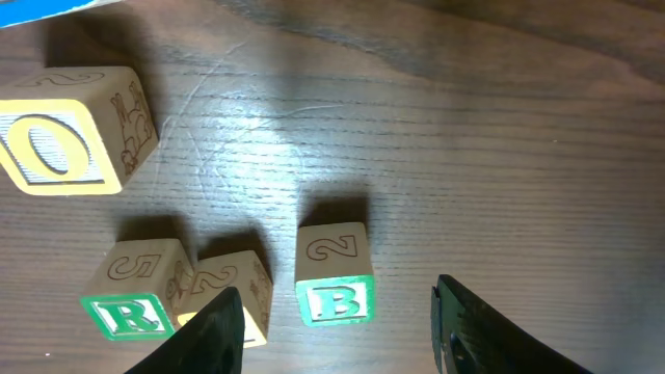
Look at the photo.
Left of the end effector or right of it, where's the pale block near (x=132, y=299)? Left.
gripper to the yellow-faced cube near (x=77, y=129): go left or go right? Left.
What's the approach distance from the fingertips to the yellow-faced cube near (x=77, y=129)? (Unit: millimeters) 13 mm.
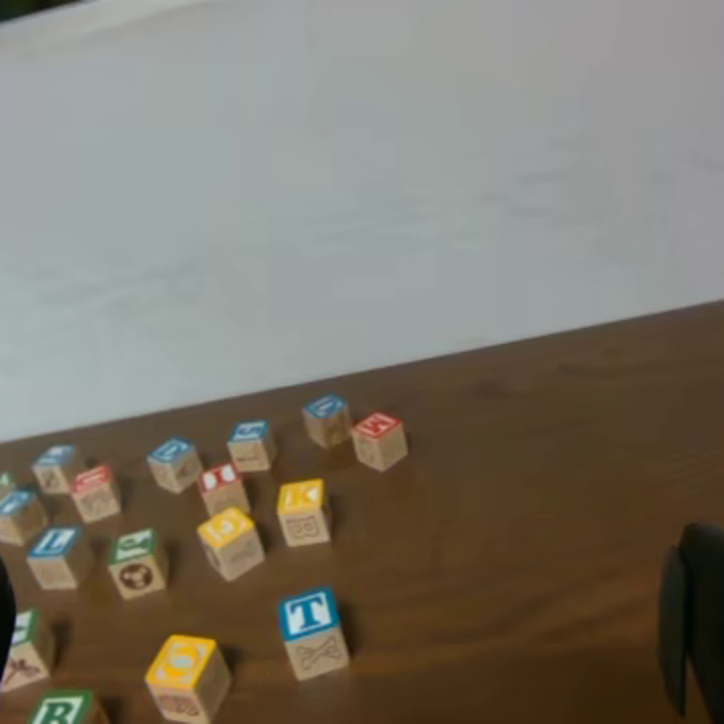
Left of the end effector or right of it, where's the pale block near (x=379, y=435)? Right.
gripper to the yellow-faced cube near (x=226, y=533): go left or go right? Left.
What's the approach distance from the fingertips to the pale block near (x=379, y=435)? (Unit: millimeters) 349 mm.
